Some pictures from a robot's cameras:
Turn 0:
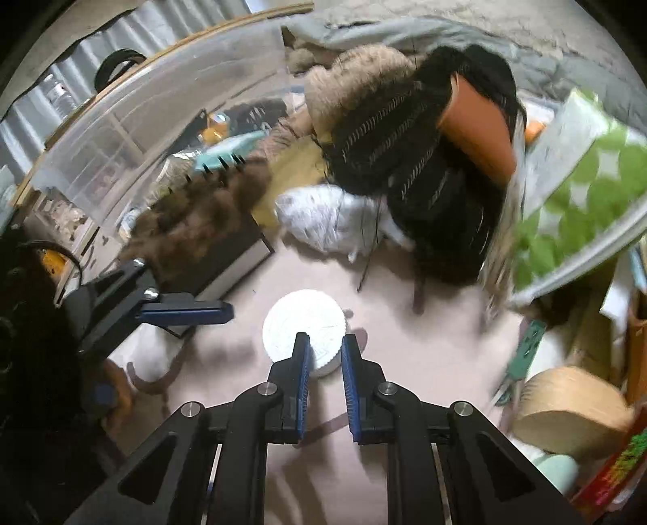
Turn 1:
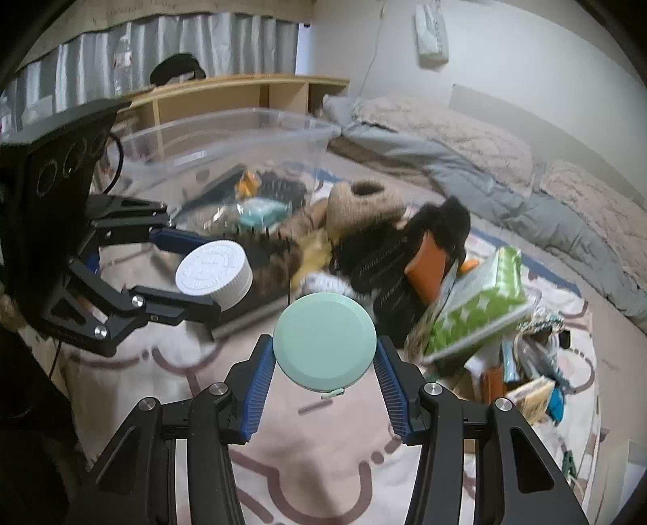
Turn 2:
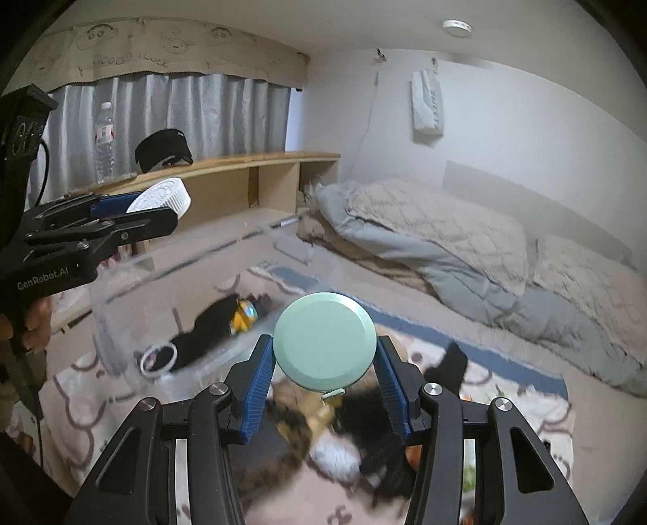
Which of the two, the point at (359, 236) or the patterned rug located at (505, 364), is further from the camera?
The point at (359, 236).
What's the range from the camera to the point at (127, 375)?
13.3 inches.
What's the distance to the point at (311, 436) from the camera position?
11.1 inches.
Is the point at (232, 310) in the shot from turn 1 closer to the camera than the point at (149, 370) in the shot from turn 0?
No.
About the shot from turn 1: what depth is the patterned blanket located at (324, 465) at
7.0 inches.
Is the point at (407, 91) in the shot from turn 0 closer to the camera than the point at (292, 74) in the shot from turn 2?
Yes.
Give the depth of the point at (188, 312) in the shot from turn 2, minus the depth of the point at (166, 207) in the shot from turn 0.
12.0 inches.
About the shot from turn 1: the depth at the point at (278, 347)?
4.3 inches.
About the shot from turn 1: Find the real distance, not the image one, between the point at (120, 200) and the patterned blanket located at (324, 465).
11.2 inches.
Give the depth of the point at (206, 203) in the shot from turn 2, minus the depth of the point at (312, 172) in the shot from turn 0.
28.8 inches.
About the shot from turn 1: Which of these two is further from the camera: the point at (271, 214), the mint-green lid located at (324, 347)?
The point at (271, 214).
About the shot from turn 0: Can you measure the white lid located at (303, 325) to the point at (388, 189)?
3.3 inches.
